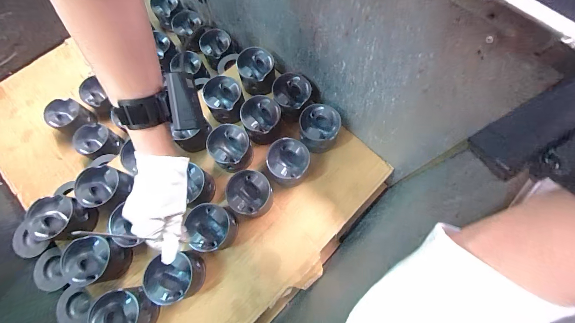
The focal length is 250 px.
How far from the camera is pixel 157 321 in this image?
0.479 m

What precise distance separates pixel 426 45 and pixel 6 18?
40.62 inches

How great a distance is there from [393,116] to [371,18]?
17.6 centimetres

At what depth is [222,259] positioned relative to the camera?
524 millimetres

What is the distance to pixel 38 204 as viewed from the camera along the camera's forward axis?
0.497m

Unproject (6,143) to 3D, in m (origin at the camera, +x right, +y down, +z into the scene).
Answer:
(-0.764, -0.050, 0.690)

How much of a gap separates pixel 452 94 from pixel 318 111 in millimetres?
277

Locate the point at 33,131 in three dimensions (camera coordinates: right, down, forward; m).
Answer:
(-0.712, -0.085, 0.711)

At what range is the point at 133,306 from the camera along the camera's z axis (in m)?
0.438

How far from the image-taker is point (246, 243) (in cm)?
52.8

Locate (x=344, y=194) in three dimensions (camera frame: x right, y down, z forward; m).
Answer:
(0.125, 0.072, 0.559)

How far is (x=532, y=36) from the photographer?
23.5cm

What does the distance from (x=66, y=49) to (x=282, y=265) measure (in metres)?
0.936

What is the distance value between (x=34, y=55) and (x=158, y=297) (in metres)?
0.848

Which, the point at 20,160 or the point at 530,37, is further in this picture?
the point at 20,160

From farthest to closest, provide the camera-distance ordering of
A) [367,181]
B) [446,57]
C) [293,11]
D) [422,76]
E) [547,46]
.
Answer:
[367,181], [293,11], [422,76], [446,57], [547,46]

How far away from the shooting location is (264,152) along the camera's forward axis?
60.6 cm

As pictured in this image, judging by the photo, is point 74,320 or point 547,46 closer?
point 547,46

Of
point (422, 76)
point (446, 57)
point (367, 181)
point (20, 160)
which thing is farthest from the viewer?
point (20, 160)

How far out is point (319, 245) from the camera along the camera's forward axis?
1.711 feet

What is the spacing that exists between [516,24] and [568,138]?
18.4 centimetres

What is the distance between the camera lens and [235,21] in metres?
0.663

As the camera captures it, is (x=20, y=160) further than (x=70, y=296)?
Yes
